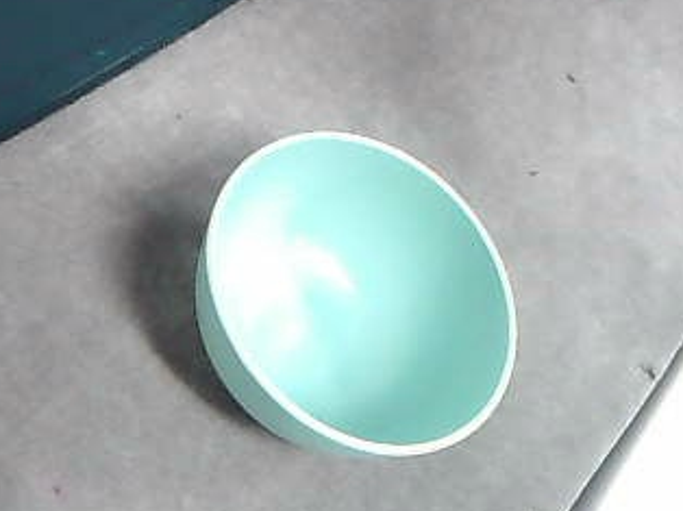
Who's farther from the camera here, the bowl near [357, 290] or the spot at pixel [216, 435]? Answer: The bowl near [357, 290]
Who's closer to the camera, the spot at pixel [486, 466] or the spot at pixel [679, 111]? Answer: The spot at pixel [486, 466]
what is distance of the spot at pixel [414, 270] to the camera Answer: 39.1 centimeters
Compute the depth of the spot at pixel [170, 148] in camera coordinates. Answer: 39.2 centimeters
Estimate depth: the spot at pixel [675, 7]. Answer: 60.5 centimeters
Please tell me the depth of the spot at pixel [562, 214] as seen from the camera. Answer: 48.4 centimeters
